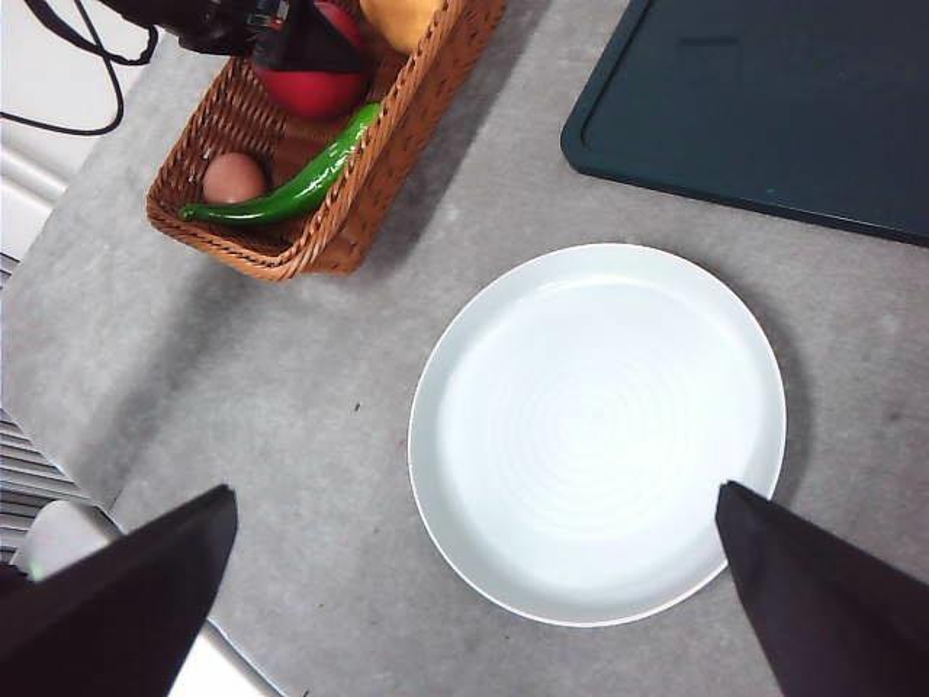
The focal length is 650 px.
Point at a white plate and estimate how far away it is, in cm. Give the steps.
Position in the image: (595, 429)
Endpoints: (484, 597), (704, 271)
Apparent size = √((704 - 484)² + (597 - 271)²) = 393 px
Actual size ≈ 18.3 cm
Distance from the camera = focal length × actual size / apparent size = 650 × 18.3 / 393 = 30.3 cm
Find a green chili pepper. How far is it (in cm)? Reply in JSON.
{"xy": [289, 190], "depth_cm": 44.8}
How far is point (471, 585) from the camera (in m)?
0.325
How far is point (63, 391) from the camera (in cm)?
55.7
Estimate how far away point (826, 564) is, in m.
0.090
